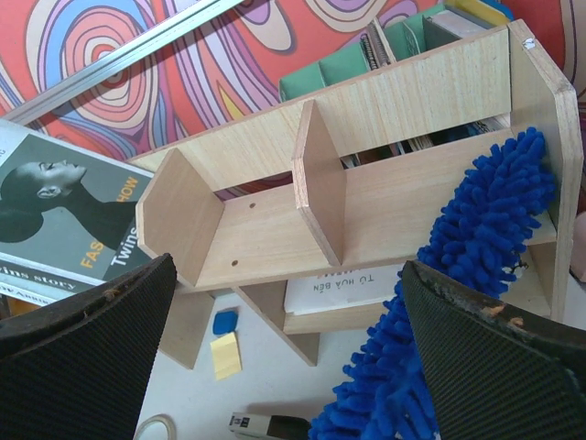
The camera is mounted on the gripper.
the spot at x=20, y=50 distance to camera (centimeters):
62.9
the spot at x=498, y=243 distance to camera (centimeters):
24.6
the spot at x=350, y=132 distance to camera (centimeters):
39.9
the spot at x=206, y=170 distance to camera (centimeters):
47.4
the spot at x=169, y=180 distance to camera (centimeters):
43.0
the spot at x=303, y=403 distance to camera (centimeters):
54.1
